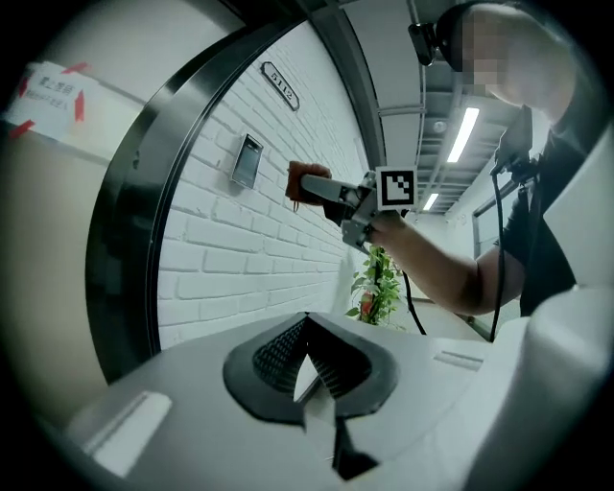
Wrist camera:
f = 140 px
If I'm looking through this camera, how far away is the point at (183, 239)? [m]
0.259
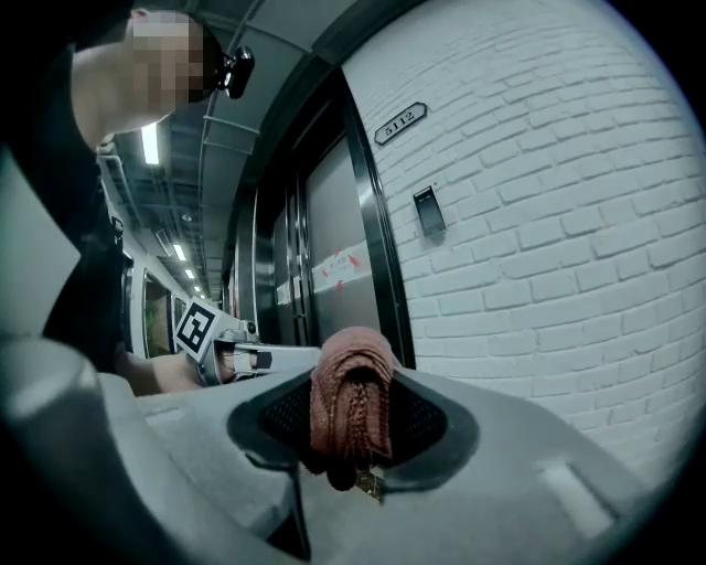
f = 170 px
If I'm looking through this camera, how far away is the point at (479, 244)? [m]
0.381
